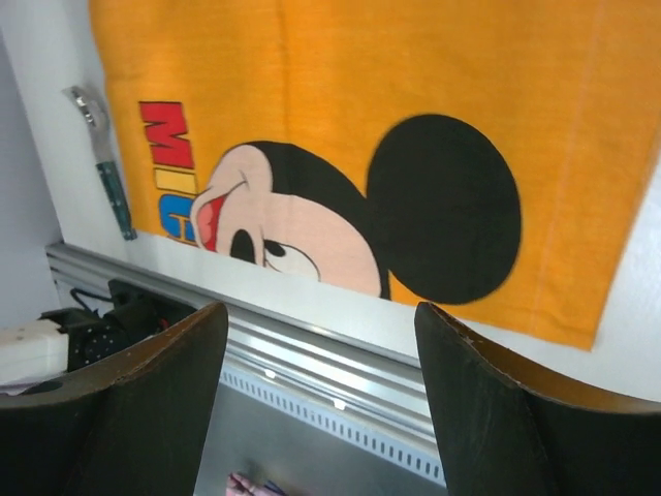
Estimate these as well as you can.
whats closer to the camera pixel (34, 58) or pixel (481, 192)
Answer in JSON.
Answer:
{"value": "pixel (481, 192)"}
whats closer to the camera pixel (253, 446) or pixel (423, 41)
Answer in JSON.
Answer:
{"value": "pixel (423, 41)"}
Could you estimate how far pixel (301, 28) is from the camera in inches? Answer in JSON.
Answer:
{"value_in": 14}
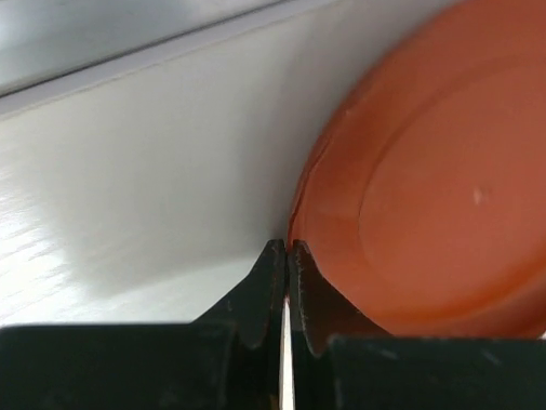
whats closer to the camera pixel (136, 347) or pixel (79, 147)
Answer in JSON.
Answer:
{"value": "pixel (136, 347)"}
whats closer to the camera pixel (136, 210) or pixel (334, 303)
Answer in JSON.
Answer:
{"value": "pixel (334, 303)"}
Could you estimate how far pixel (172, 122) is from the camera in inches? Answer in JSON.
Answer:
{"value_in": 5}
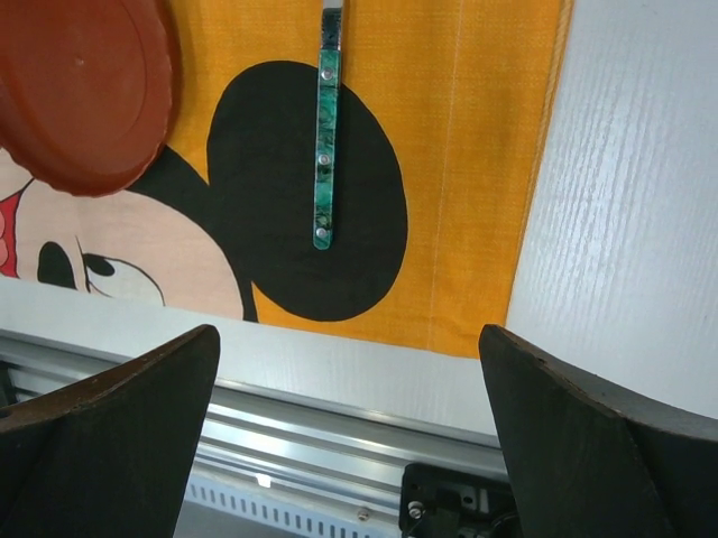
whats closer to the camera pixel (576, 147) or pixel (518, 498)
Answer in JSON.
Answer:
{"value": "pixel (518, 498)"}
whats closer to the camera pixel (196, 314) or pixel (554, 221)
Answer in JSON.
Answer:
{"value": "pixel (554, 221)"}
Could you estimate how far pixel (356, 350) is from the camera in inches? Answer in JSON.
Answer:
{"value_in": 12}
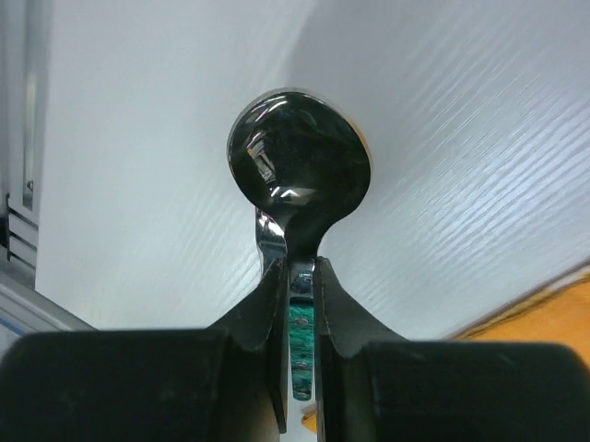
whats closer to the camera pixel (514, 78) or pixel (15, 196)
Answer in JSON.
Answer:
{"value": "pixel (514, 78)"}
whats closer to the camera pixel (394, 34) or pixel (203, 59)
Answer in JSON.
Answer:
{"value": "pixel (394, 34)"}
Could you estimate how far pixel (0, 145) is from the camera in inches? Answer in JSON.
Answer:
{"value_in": 8}
